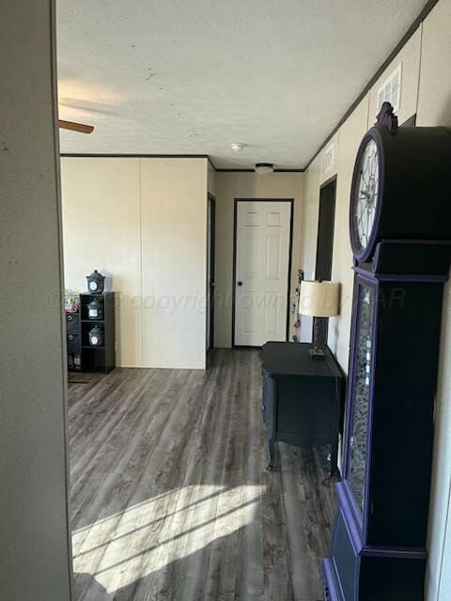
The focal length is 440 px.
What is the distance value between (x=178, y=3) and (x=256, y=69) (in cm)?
74

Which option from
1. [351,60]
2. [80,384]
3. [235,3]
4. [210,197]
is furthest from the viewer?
[210,197]

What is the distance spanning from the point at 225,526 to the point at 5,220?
221cm

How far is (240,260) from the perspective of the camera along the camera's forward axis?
6230mm

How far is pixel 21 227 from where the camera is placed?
94cm

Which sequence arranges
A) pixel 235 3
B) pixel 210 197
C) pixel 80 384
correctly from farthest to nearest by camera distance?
1. pixel 210 197
2. pixel 80 384
3. pixel 235 3

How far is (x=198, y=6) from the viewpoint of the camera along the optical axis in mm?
1757

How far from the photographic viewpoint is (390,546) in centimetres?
154

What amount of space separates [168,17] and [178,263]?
11.4ft

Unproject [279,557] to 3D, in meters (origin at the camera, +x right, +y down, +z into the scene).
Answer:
(0.28, 1.31, 2.26)

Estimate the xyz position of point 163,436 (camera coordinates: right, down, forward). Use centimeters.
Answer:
(-51, 111, 361)

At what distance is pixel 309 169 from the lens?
17.8 feet

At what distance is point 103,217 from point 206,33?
11.6 feet

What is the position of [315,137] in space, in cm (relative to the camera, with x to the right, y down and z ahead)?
(81, -147, 398)

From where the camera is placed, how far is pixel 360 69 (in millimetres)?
2354

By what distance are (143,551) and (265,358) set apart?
1.54 metres

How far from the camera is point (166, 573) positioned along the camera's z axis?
2.13 metres

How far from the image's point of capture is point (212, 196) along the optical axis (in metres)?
5.83

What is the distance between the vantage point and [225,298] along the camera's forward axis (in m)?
6.34

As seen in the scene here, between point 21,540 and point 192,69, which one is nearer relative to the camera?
point 21,540

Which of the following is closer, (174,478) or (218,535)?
(218,535)

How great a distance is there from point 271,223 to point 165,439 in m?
3.60

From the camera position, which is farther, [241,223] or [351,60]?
[241,223]
